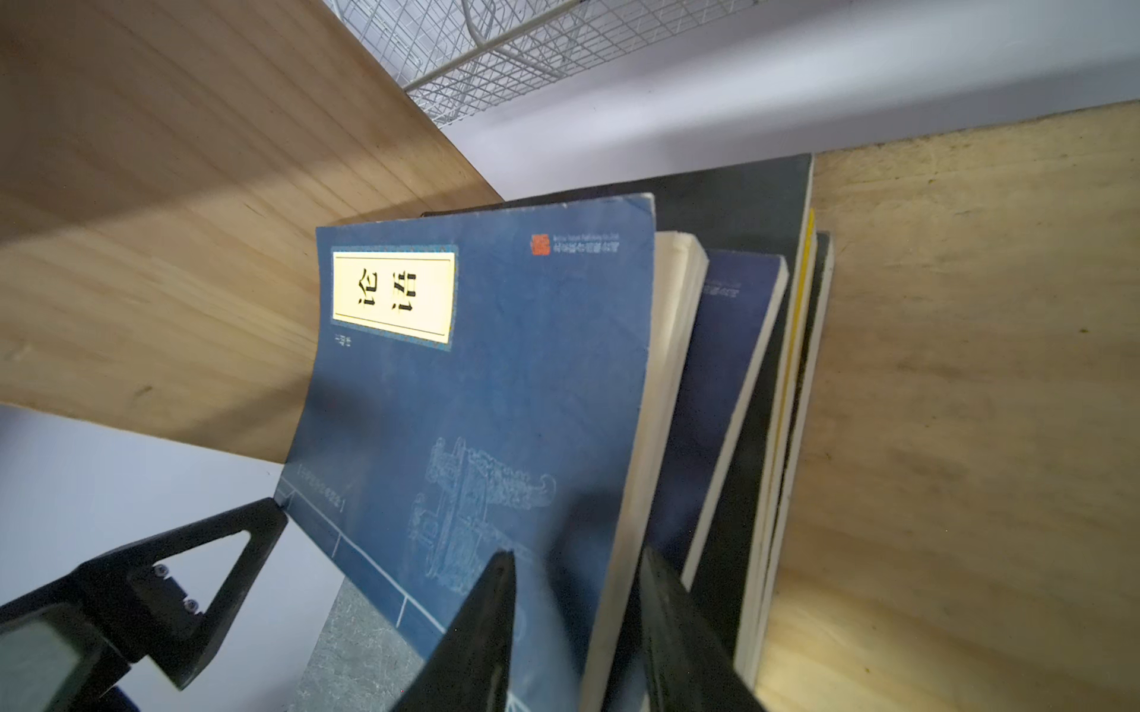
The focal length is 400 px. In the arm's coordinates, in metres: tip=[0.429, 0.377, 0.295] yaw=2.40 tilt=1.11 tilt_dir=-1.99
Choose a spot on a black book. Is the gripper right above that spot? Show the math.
Black book: at (740, 184)
Spot straight below the gripper: (571, 571)
Gap right in the image ≈ 0.058 m
Gap up in the image ≈ 0.106 m
Image right, in the arm's axes = (cos(yaw), sin(yaw)) = (cos(2.40), sin(2.40)) = (-0.737, 0.675)
Image up, in the arm's axes = (-sin(yaw), cos(yaw)) = (-0.675, -0.737)
Move = gap right * image right + gap up * image up = 0.058 * (-0.737, 0.675) + 0.106 * (-0.675, -0.737) = (-0.114, -0.039) m
Goal = tip + move = (0.429, 0.377) + (-0.114, -0.039) = (0.315, 0.338) m
Distance to move = sqrt((-0.114)^2 + (-0.039)^2) = 0.120 m
Lined up (within 0.02 m)? 0.120 >= 0.02, so no
